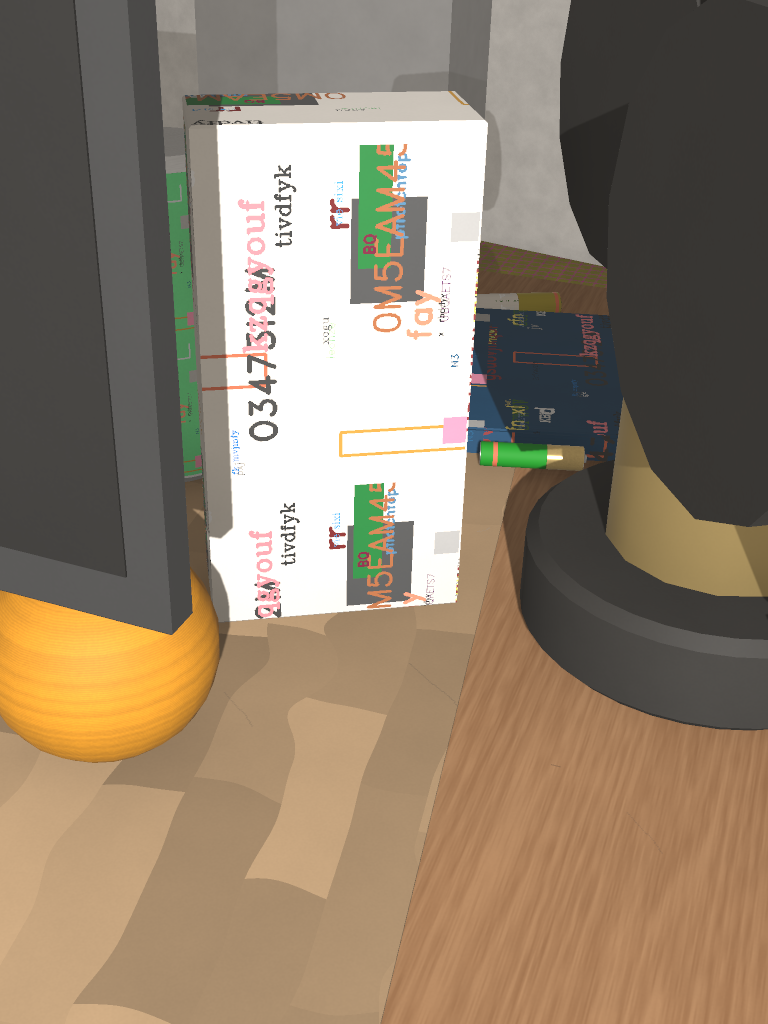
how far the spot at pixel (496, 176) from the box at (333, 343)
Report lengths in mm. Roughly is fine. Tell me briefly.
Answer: Just about 3398mm.
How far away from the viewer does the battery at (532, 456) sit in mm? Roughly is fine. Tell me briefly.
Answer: Depth: 539mm.
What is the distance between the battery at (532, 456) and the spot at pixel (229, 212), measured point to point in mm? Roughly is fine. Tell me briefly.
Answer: Approximately 210mm.
